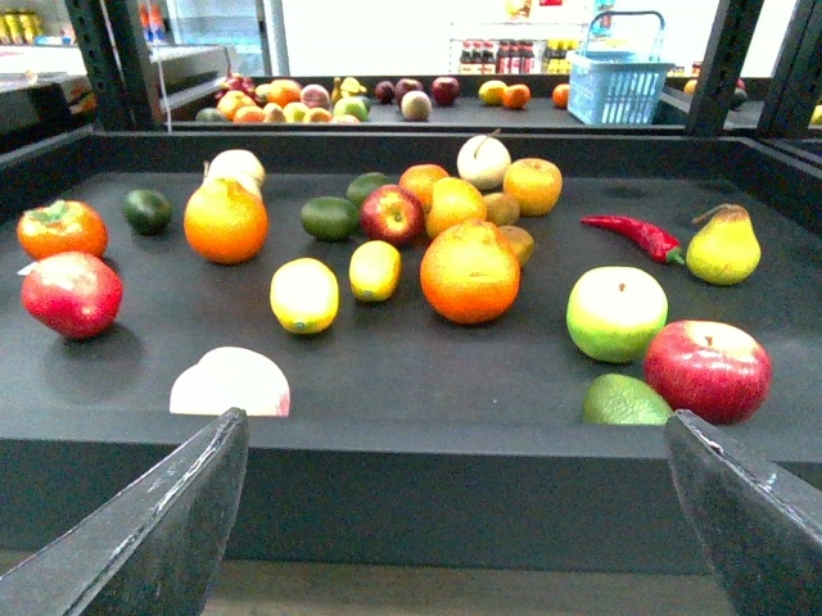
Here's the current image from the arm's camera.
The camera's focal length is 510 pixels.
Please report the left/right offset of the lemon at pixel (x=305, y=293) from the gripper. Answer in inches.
4.2 in to the left

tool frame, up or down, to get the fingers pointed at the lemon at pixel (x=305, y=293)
down

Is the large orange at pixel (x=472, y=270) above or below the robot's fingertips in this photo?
above

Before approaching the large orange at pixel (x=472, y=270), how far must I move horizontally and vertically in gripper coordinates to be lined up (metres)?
0.048 m to the right, then 0.135 m down

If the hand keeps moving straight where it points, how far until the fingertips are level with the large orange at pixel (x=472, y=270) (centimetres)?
~36.0 cm

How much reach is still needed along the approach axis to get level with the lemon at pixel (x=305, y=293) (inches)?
~13.6 in

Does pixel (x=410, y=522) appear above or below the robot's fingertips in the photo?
below

